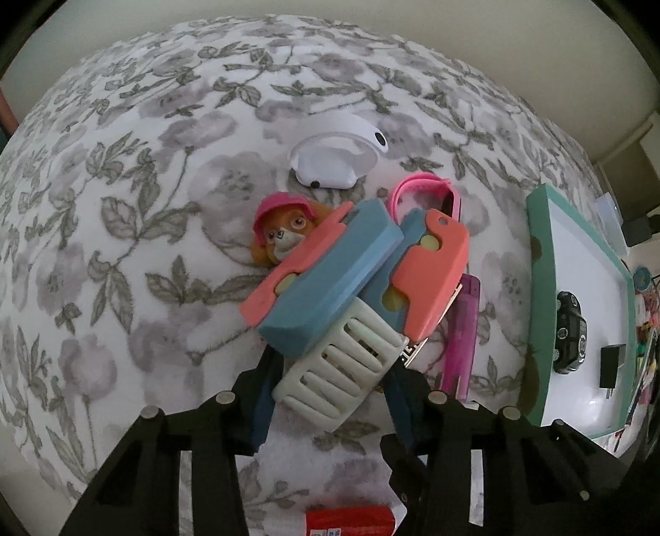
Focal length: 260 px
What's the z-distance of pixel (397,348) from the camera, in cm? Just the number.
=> 9.6
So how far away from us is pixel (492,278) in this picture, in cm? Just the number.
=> 16.9
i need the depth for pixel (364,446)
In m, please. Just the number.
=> 0.123
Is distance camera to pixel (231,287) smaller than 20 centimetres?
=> yes
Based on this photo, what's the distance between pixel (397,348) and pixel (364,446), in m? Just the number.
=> 0.077
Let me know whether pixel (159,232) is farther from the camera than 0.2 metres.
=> no
